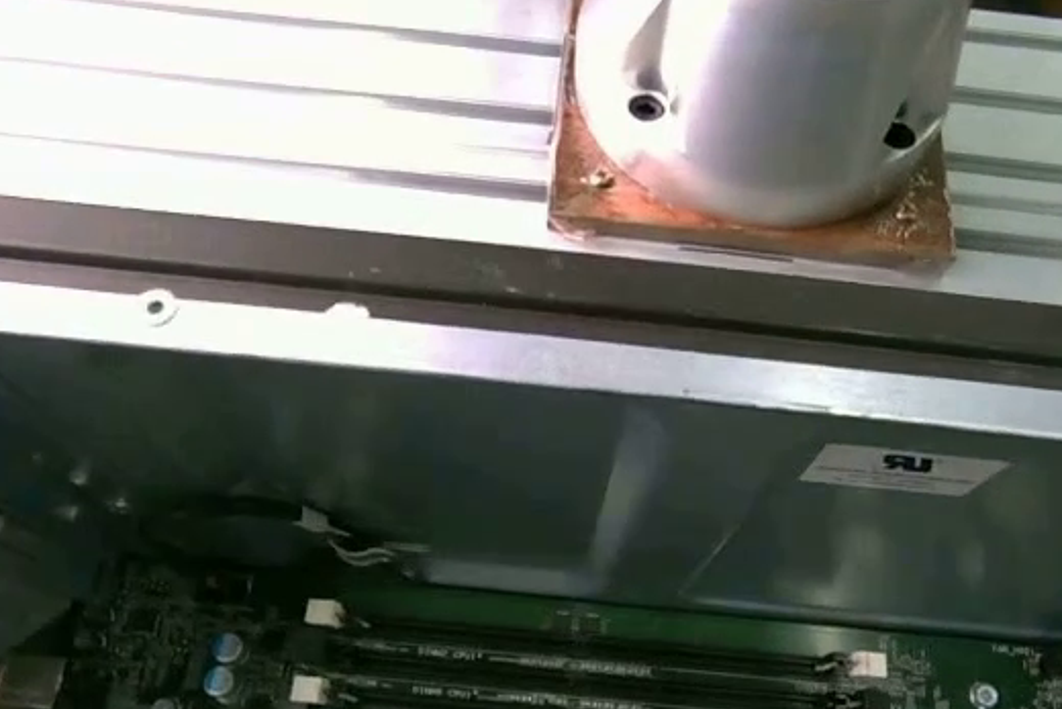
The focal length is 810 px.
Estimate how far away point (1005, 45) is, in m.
0.363
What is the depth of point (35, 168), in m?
0.317
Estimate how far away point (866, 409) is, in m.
0.097
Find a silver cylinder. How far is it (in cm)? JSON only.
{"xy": [760, 101], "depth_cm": 27.0}
